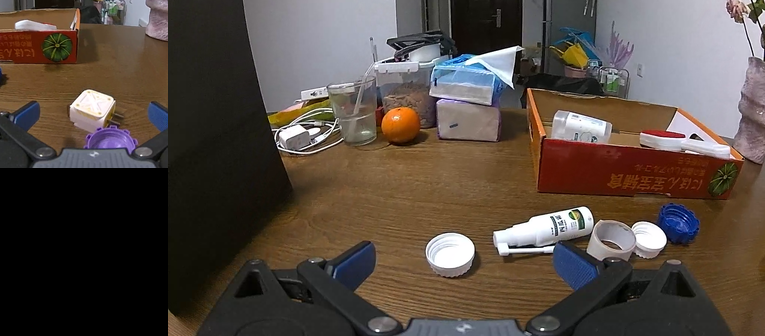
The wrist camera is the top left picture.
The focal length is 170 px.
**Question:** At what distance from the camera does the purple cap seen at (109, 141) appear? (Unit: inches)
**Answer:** Around 6.1 in.

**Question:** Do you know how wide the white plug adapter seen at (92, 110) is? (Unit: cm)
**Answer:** Close to 4.7 cm.

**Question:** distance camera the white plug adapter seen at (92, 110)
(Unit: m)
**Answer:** Around 0.181 m.

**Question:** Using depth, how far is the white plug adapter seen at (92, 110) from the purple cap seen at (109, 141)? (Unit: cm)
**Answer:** I'd say 4.1 cm.

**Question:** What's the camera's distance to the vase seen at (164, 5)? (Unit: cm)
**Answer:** About 43.7 cm from the camera.

